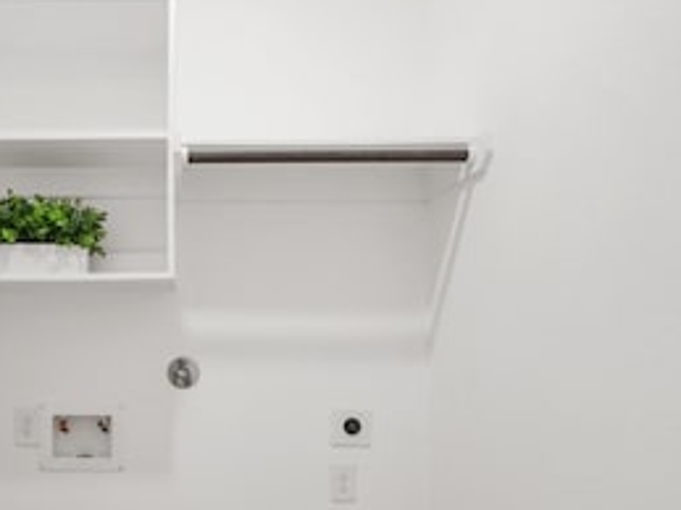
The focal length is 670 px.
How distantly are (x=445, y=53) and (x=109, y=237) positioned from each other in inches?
42.0

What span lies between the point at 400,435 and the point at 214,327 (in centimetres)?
64

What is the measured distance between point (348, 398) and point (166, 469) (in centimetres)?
58

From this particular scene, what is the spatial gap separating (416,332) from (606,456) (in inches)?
34.9

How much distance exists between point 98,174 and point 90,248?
318 mm

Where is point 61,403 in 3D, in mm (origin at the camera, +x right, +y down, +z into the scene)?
(-819, 436, 1820)

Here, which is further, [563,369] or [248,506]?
[248,506]

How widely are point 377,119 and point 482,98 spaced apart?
0.40m

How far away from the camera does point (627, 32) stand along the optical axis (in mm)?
1251

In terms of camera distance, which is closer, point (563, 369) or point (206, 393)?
point (563, 369)

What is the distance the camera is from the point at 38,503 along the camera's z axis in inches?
69.9

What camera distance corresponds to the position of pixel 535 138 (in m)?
1.54

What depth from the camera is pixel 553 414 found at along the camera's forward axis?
1.41 meters

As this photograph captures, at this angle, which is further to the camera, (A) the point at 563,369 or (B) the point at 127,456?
(B) the point at 127,456

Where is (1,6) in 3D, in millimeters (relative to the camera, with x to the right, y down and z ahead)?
(-869, -636, 1633)

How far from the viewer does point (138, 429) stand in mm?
1869

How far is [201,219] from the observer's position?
1959 millimetres

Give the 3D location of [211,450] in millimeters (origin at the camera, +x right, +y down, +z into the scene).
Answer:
(-387, 582, 1918)

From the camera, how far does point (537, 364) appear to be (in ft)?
4.84

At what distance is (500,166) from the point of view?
5.53 feet

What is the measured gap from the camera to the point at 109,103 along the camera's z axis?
1938 millimetres
